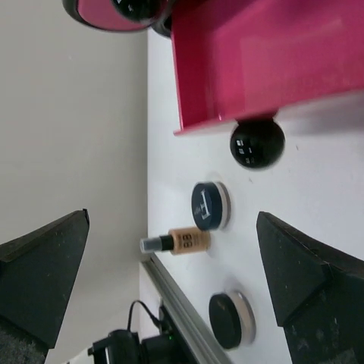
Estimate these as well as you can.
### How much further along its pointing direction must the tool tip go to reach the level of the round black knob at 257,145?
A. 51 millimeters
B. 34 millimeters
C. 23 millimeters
B

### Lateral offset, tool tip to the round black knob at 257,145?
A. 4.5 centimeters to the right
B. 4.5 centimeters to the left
A

